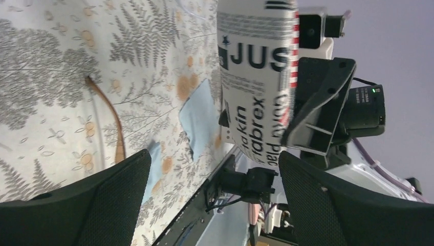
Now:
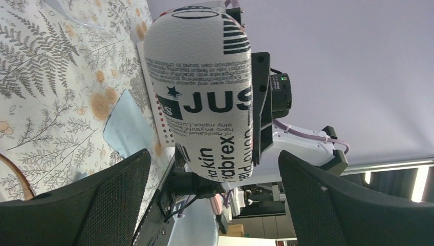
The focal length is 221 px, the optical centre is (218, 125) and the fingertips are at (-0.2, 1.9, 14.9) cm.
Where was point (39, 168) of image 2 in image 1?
[129, 126]
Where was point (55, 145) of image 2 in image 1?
[144, 111]
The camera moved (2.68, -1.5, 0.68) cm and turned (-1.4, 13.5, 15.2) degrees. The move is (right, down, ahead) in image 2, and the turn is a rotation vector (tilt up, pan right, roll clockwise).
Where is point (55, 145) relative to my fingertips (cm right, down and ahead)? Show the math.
Match in image 1: (144, 111)
Lens distortion: small, but the point shifts too little to triangulate reliably
Depth ≈ 27.7 cm
Right of the camera ≈ -20.7 cm
Down from the camera ≈ 2.6 cm
Offset = (right, down, depth) - fingertips = (-20.7, 2.6, 27.7) - (-0.2, 1.9, 14.9) = (-20.5, 0.7, 12.8) cm
Is that point where the fingertips would close? no
